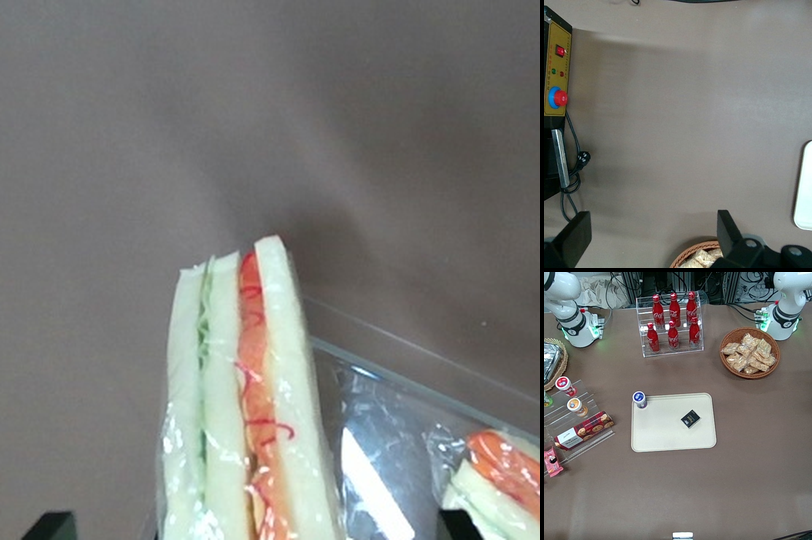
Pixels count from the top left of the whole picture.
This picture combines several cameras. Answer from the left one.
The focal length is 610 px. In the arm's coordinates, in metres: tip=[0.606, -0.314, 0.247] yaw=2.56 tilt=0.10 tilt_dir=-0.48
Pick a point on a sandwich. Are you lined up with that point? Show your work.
Sandwich: pixel (248, 462)
Spot straight below the gripper: (281, 463)
Error right in the picture ≈ -0.011 m
Error up in the picture ≈ -0.001 m
Picture right, in the arm's axes = (cos(yaw), sin(yaw)) = (cos(2.56), sin(2.56)) = (-0.836, 0.549)
Picture up, in the arm's axes = (-sin(yaw), cos(yaw)) = (-0.549, -0.836)
Move = error right × picture right + error up × picture up = -0.011 × (-0.836, 0.549) + (-0.001) × (-0.549, -0.836) = (0.010, -0.005) m
New position = tip + move = (0.606, -0.314) + (0.010, -0.005) = (0.616, -0.319) m
Length of the move = √(0.010² + (-0.005)²) = 0.011 m
Lined up (within 0.02 m)? 0.011 < 0.02, so yes
